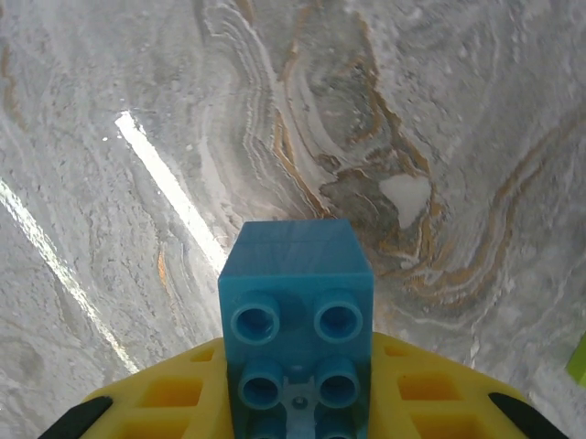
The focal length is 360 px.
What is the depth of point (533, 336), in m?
0.152
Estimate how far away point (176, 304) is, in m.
0.169
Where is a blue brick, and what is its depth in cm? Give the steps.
Position in the image: (296, 283)
Opposite edges: (223, 329), (371, 329)
Span in pixels = 371 - 223 = 148 px
True span ~ 3.1 cm
Depth = focal length * true span / span in pixels = 360 * 3.1 / 148 = 7.5 cm
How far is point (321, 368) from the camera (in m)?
0.074
